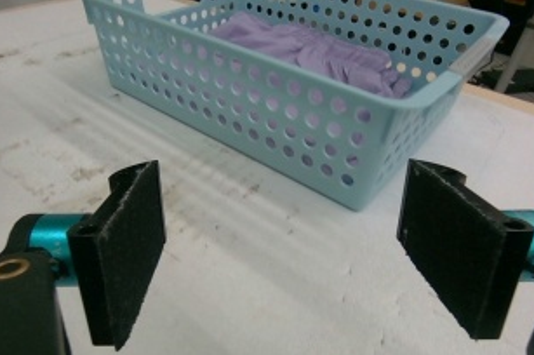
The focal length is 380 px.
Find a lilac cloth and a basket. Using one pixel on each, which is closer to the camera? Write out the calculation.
Lilac cloth: at (353, 63), depth ≈ 35.4 cm
Basket: at (334, 134), depth ≈ 22.0 cm
Comparison: 22.0 < 35.4
Answer: basket
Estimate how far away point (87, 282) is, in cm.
7.2
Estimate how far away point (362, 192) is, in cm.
23.3
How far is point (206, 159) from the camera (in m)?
0.281
